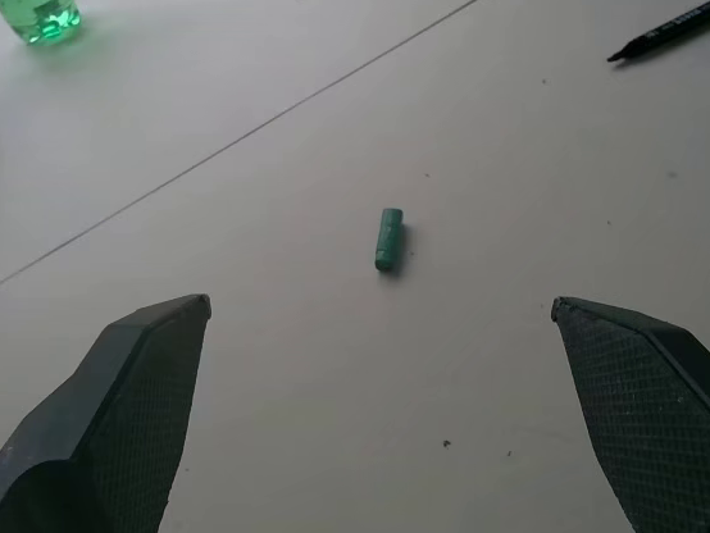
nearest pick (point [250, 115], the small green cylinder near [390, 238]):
The small green cylinder near [390, 238]
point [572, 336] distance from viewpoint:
9.6 centimeters
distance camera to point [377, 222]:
24.6 centimeters
